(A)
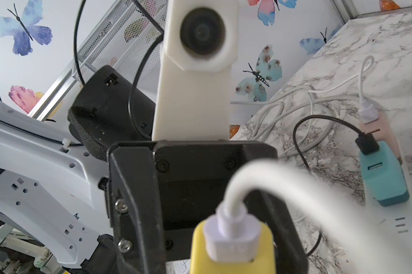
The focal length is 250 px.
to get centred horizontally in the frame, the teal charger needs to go left.
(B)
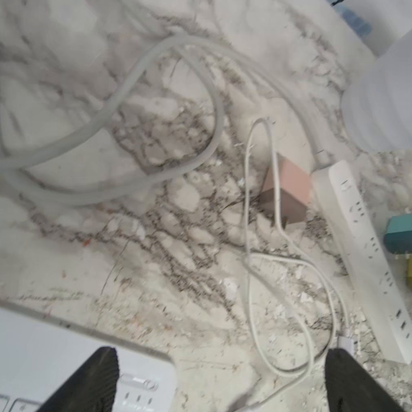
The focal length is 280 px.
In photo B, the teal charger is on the right.
